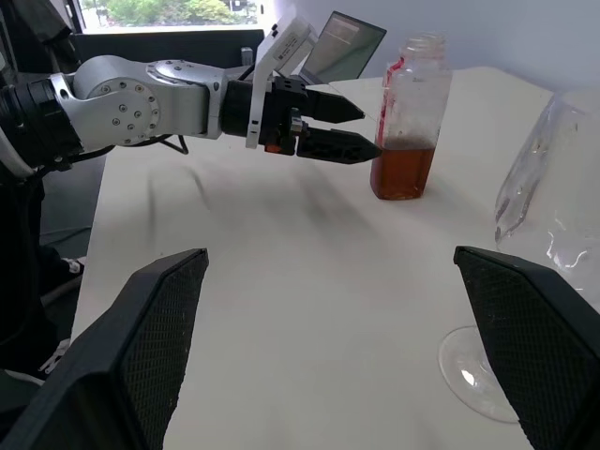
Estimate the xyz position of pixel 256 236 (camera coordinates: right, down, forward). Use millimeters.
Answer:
(-35, 10, 341)

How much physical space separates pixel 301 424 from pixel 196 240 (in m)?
0.188

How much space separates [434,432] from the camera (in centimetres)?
20.4

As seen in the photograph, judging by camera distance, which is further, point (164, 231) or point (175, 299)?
point (164, 231)

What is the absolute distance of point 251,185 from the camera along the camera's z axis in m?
0.415

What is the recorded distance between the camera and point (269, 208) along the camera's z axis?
37.8 centimetres

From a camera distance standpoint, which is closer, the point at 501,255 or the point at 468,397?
the point at 501,255

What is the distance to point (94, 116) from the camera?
28.6 cm

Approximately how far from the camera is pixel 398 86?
32.6 centimetres

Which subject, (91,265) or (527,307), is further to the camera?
(91,265)

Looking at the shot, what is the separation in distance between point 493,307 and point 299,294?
208 millimetres

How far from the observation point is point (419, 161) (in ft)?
1.208

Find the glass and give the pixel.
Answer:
[553,197]

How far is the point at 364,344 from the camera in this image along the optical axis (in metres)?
0.250

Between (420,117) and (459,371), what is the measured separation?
0.728 feet

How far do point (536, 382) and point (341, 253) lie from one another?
255 mm

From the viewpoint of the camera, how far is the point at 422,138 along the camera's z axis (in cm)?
35.4

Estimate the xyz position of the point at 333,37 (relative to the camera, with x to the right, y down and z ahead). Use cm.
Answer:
(11.5, -56.2, 108.9)
